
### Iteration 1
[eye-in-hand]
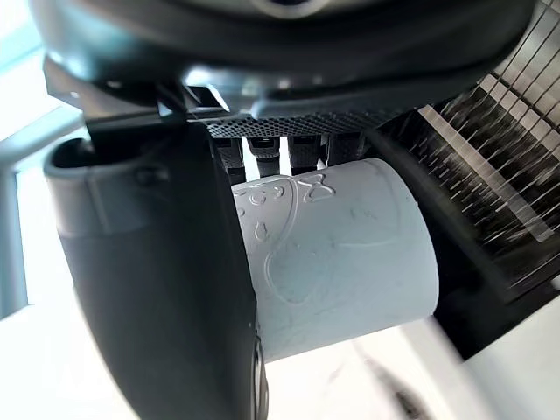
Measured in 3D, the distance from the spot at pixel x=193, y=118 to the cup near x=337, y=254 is 6.1 cm.
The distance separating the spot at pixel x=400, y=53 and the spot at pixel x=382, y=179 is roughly 5.6 cm.
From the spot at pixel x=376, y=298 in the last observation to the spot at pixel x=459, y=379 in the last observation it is 28.6 cm.

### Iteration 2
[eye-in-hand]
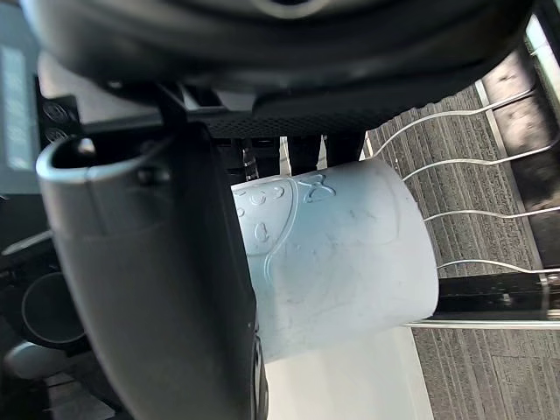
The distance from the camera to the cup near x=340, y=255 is 9.2 cm.

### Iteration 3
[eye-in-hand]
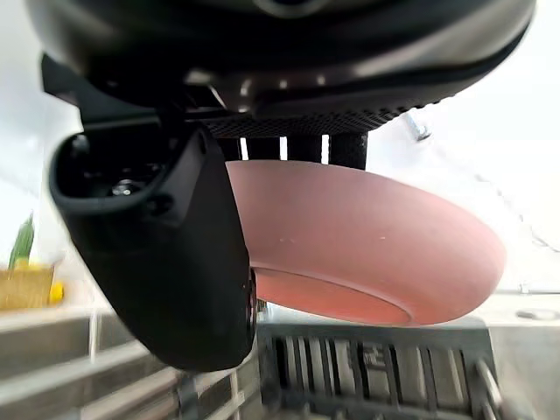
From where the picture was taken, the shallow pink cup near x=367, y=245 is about 8.6 cm away.
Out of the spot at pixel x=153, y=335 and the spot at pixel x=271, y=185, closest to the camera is the spot at pixel x=153, y=335.
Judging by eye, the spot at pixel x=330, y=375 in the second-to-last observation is 40.1 cm from the camera.
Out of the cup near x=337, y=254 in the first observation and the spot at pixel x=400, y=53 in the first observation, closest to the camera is the spot at pixel x=400, y=53 in the first observation.
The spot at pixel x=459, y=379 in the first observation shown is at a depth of 27.8 cm.
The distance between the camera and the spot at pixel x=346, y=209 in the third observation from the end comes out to 9.2 cm.
